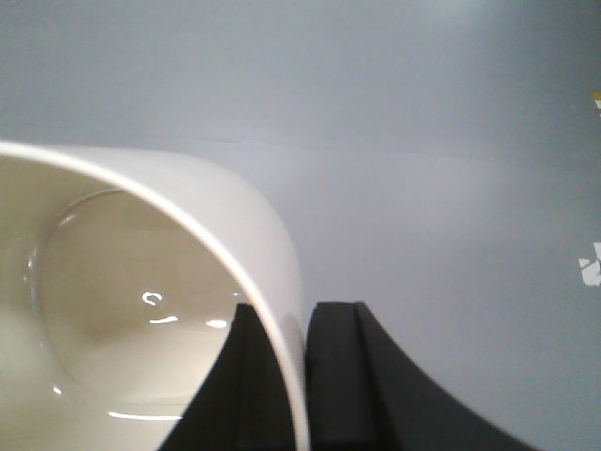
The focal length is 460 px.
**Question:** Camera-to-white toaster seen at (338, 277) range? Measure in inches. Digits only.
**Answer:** White toaster not visible

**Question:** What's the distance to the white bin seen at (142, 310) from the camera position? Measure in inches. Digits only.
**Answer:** 6.6

